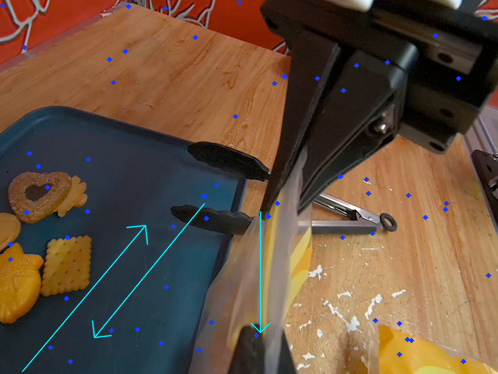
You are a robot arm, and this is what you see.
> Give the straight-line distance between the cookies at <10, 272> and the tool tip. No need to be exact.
25 centimeters.
